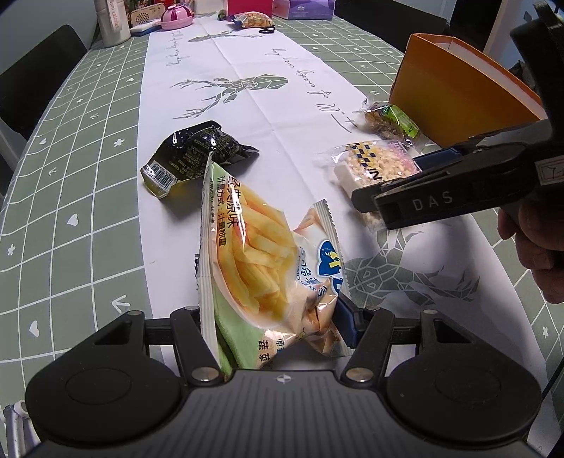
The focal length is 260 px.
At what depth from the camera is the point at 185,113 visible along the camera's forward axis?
271mm

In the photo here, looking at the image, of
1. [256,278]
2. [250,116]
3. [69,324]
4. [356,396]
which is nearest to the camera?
[356,396]

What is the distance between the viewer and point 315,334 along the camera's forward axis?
120 mm

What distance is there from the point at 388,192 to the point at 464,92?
214 mm

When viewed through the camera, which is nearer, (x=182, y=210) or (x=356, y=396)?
(x=356, y=396)

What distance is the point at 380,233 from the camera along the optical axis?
0.665ft

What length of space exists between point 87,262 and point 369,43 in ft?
2.225

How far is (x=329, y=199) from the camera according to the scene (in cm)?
21.6

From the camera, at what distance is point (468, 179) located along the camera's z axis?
9.2 centimetres

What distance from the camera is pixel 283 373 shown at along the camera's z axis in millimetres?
61

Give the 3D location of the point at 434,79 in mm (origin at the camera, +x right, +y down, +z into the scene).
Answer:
(173, -179, 226)

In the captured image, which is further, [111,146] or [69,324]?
[111,146]

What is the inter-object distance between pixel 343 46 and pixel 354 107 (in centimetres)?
27.9

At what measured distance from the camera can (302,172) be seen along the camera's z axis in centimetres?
23.0

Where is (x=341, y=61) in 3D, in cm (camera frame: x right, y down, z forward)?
(10.2, -30.8, 38.4)

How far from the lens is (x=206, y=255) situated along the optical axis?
4.10 inches

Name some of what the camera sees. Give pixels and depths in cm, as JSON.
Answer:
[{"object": "potato-stick bag", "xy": [261, 260], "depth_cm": 10.5}, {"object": "green raisin packet", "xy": [391, 119], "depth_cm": 24.8}, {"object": "black snack packet", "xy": [190, 155], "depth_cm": 20.5}, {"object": "open orange box", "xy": [458, 88], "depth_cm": 21.0}, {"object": "pack", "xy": [373, 165], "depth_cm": 20.4}]

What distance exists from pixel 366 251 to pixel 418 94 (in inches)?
8.58
